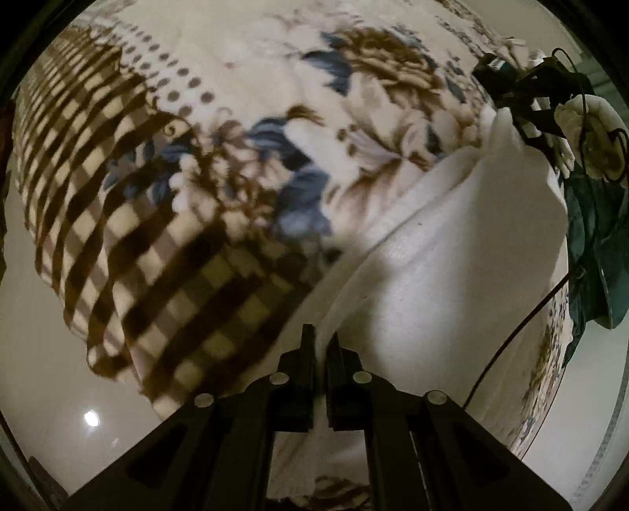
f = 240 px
Input: Is pixel (x=309, y=354) farther from the camera than pixel (x=449, y=185)?
Output: no
Input: Report the depth value at pixel (x=368, y=299).
Output: 0.109 meters
Input: Pixel (x=420, y=288) — depth?
Output: 0.114 meters
Input: Estimate the camera's range to pixel (x=144, y=430).
Output: 0.091 meters
Input: Let me know the depth of pixel (x=379, y=281).
Output: 0.110 meters
